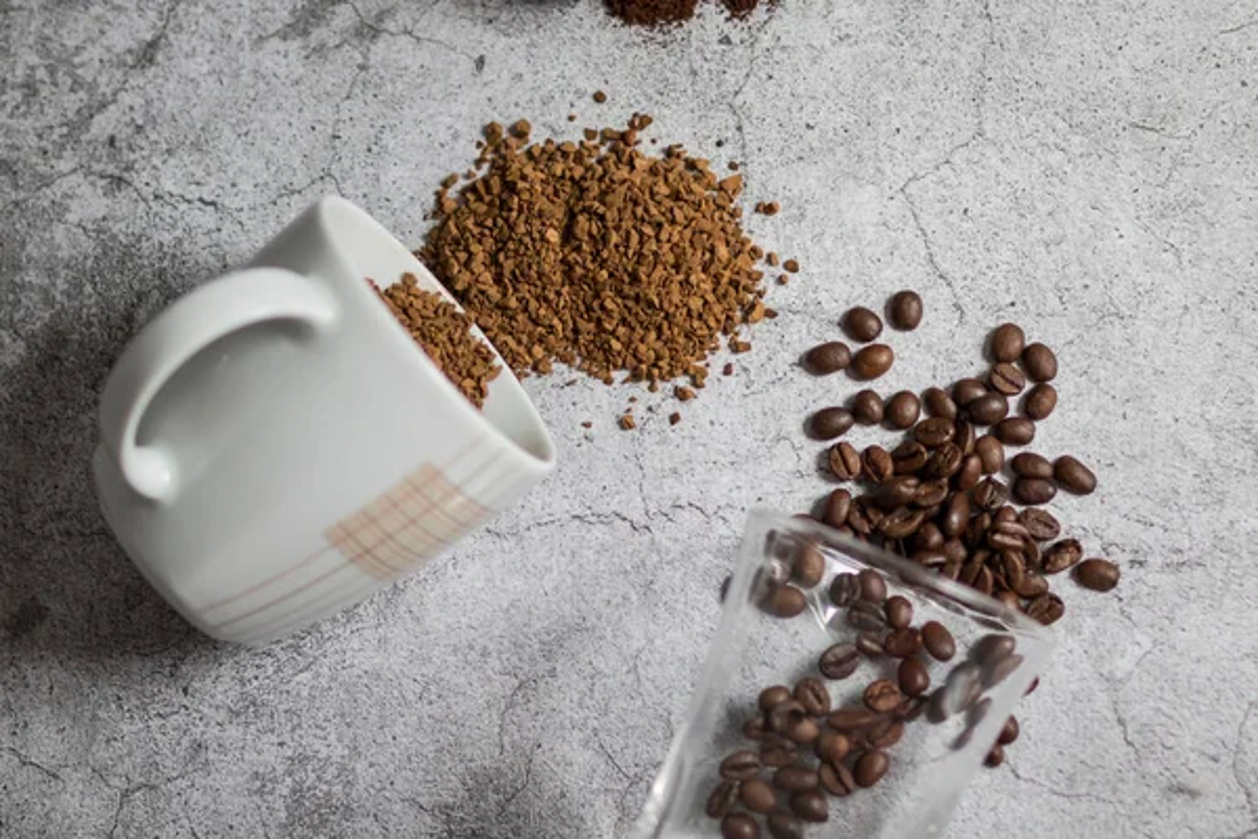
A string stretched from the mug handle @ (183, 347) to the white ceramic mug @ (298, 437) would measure 4 centimetres.
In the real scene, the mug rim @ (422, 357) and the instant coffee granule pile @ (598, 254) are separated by 9 centimetres, point to point.
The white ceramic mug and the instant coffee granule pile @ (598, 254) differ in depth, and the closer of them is the white ceramic mug.
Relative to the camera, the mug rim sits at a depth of 41 centimetres.
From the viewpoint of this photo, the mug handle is 39 centimetres away.
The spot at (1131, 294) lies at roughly 51 centimetres from the camera.
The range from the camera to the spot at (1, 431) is 49 centimetres.
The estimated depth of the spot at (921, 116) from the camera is 51 centimetres.
